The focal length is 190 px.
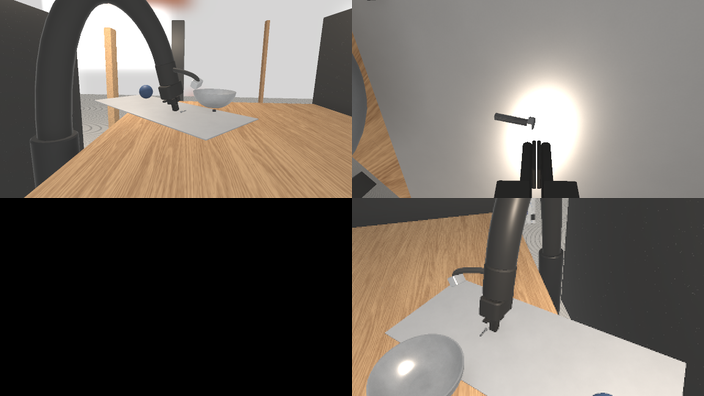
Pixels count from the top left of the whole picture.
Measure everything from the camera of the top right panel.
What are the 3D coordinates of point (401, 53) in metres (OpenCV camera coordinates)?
(-0.086, -0.031, 0.132)

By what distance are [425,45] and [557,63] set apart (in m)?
0.084

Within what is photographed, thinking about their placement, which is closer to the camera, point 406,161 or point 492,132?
point 492,132

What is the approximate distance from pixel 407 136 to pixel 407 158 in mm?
33

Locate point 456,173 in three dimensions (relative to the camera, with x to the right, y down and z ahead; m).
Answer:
(-0.067, 0.070, 0.185)

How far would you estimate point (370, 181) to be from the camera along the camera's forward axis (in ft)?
6.226

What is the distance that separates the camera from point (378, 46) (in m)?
0.135

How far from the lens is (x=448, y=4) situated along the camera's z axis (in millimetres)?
105

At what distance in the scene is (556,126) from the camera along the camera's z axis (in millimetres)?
125

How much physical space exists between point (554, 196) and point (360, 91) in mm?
136

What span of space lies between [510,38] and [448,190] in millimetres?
178

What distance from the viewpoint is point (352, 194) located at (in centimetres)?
176.6

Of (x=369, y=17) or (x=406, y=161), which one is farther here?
(x=406, y=161)

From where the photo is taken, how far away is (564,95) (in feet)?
0.369

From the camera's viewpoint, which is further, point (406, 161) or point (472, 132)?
point (406, 161)

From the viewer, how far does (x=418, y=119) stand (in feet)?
0.531

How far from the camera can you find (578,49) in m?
0.098

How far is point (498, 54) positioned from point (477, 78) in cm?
2.3

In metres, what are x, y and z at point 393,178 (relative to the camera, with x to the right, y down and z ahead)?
(-0.157, 0.093, 0.232)

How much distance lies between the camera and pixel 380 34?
0.130 metres

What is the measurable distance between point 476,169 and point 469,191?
38 mm
